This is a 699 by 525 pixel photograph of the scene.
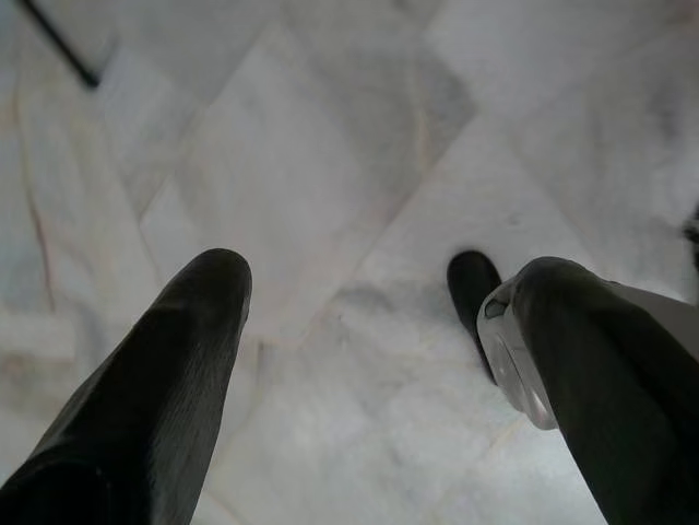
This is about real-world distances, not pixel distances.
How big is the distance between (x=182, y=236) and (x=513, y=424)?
0.57 meters

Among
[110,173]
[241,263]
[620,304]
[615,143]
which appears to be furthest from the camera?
[110,173]

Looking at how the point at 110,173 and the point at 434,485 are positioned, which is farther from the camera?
the point at 110,173

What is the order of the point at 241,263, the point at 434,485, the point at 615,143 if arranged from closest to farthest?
the point at 241,263
the point at 615,143
the point at 434,485

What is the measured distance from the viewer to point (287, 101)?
0.65m

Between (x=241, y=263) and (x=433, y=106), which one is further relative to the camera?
(x=433, y=106)

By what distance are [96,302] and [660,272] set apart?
2.808 feet

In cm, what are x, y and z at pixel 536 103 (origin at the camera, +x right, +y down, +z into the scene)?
(24.5, -21.0, 58.6)

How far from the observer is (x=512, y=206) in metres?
0.60

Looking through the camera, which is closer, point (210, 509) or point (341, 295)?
point (341, 295)

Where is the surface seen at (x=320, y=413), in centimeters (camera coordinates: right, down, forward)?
(-4.9, 23.3, 68.1)

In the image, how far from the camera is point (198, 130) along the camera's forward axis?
685mm

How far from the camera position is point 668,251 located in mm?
572

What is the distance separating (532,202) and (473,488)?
1.371 ft

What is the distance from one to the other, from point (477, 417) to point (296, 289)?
32.2cm

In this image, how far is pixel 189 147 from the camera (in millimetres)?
690

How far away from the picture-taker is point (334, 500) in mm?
690

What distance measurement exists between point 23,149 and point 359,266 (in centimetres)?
63.8

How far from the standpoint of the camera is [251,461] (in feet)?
2.33

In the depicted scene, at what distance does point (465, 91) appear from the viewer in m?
0.60

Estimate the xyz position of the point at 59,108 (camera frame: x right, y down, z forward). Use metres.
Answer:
(-0.505, -0.264, 0.762)

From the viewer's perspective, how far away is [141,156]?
71.2 centimetres

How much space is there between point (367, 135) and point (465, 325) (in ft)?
0.99
